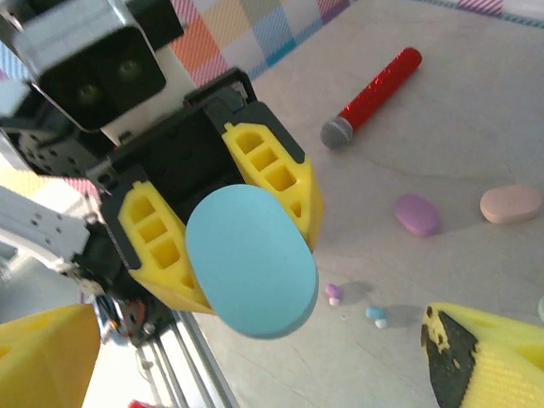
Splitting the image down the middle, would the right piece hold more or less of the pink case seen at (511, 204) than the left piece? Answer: more
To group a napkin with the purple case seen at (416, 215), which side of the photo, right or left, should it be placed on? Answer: right
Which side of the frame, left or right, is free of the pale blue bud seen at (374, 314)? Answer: left
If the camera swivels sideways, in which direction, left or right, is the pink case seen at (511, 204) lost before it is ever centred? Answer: left
